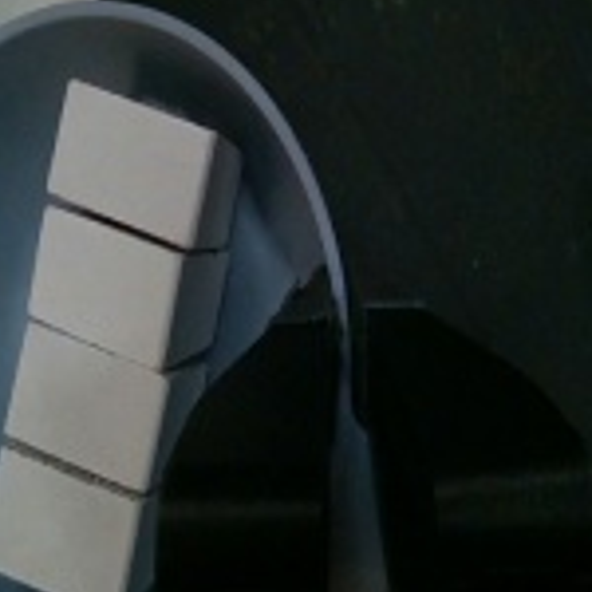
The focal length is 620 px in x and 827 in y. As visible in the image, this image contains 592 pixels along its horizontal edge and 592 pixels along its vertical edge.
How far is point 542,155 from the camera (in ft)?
0.580

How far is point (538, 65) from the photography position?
0.178m

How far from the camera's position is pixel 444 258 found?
0.596ft

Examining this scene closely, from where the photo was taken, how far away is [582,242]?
0.572ft

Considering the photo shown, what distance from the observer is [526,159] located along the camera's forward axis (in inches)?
6.99

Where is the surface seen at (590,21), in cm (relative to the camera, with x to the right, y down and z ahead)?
(8.7, -6.0, 17.5)

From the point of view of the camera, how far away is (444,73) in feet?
0.600

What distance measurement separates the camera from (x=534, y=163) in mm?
177

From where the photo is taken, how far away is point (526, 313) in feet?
0.580

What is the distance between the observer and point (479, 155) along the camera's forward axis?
18.0 cm
